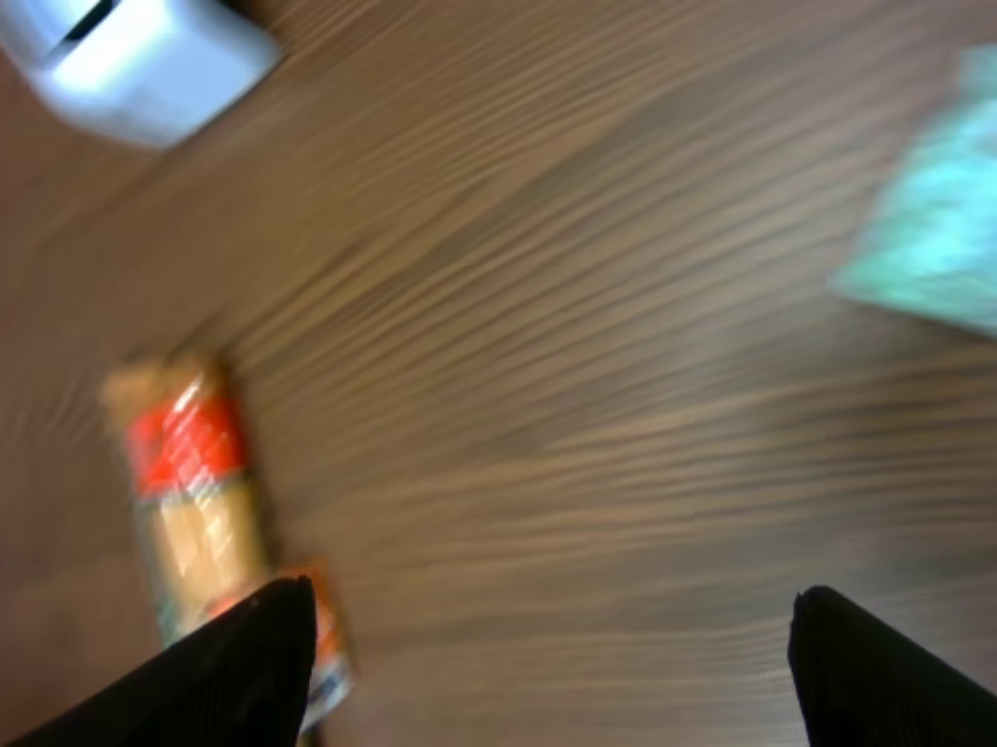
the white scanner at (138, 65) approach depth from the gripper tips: 26.6 centimeters.
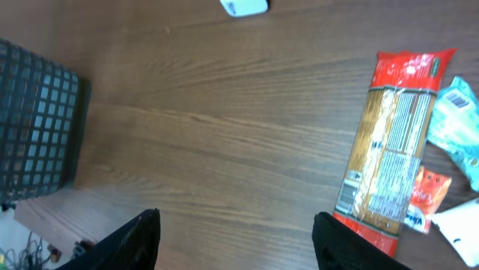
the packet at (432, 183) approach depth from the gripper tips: 17.0 centimeters.
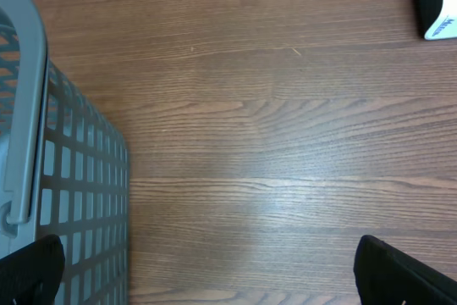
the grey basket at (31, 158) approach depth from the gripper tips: 6.9 centimeters.
